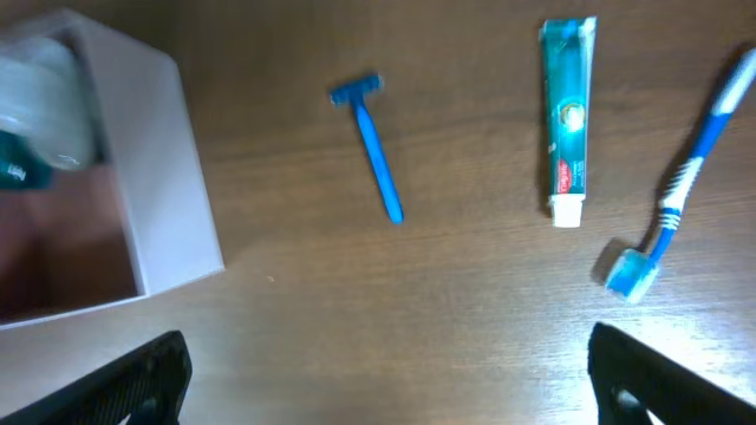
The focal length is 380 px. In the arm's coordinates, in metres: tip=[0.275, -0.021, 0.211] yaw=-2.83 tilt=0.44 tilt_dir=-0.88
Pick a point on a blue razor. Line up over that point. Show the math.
Blue razor: pixel (350, 93)
Going straight down, the gripper lands at: (421, 248)
Gap right in the picture ≈ -0.057 m
Gap up in the picture ≈ 0.122 m
Picture right, in the arm's axes = (cos(yaw), sin(yaw)) = (cos(-2.83), sin(-2.83)) = (-0.952, -0.307)
Picture up, in the arm's axes = (-sin(yaw), cos(yaw)) = (0.307, -0.952)
Move = gap right × picture right + gap up × picture up = -0.057 × (-0.952, -0.307) + 0.122 × (0.307, -0.952) = (0.092, -0.099) m
New position = tip + move = (0.275, -0.021) + (0.092, -0.099) = (0.367, -0.120) m
Distance to move = √(0.092² + (-0.099)²) = 0.135 m
Already lined up (within 0.02 m)? 0.135 ≥ 0.02, so no
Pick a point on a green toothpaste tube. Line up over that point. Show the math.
Green toothpaste tube: pixel (568, 34)
Going straight down, the gripper lands at: (421, 248)
Gap right in the picture ≈ 0.104 m
Gap up in the picture ≈ 0.158 m
Picture right, in the arm's axes = (cos(yaw), sin(yaw)) = (cos(-2.83), sin(-2.83)) = (-0.952, -0.307)
Picture up, in the arm's axes = (-sin(yaw), cos(yaw)) = (0.307, -0.952)
Move = gap right × picture right + gap up × picture up = 0.104 × (-0.952, -0.307) + 0.158 × (0.307, -0.952) = (-0.051, -0.182) m
New position = tip + move = (0.275, -0.021) + (-0.051, -0.182) = (0.224, -0.203) m
Distance to move = √((-0.051)² + (-0.182)²) = 0.189 m
Already lined up (within 0.02 m)? 0.189 ≥ 0.02, so no
